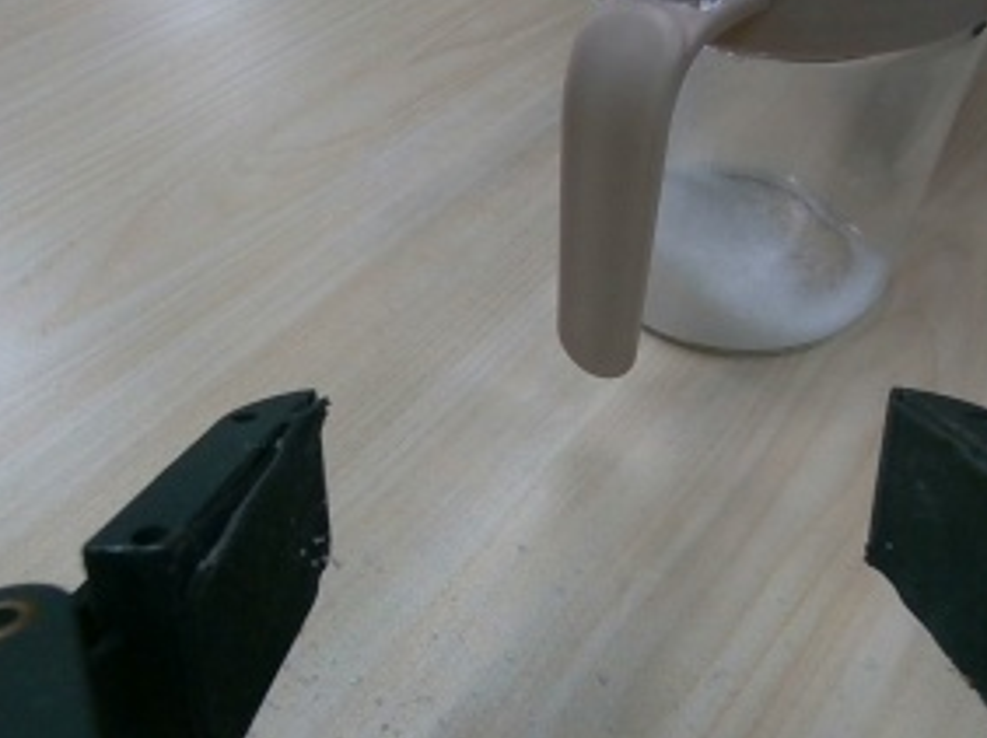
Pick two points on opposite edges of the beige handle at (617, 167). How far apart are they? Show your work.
Physical span: about 5.9 cm
Edges: (560, 319), (678, 5)
Span in the image = sqrt((678 - 560)^2 + (319 - 5)^2) = 335 px
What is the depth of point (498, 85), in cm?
27.3
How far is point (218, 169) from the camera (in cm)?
24.4
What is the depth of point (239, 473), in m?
0.078
